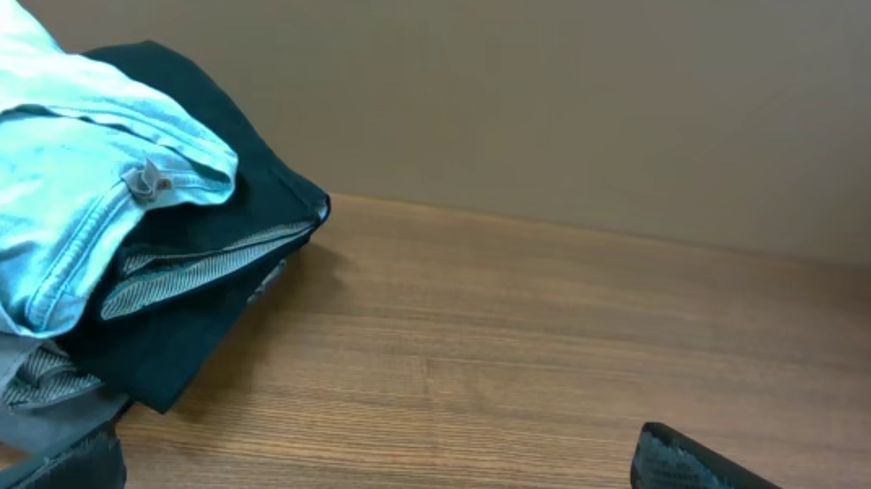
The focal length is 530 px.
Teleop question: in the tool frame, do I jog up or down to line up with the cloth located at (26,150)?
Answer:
Up.
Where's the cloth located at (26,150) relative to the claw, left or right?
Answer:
Left.
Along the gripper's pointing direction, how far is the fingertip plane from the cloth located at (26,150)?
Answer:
13.5 centimeters.
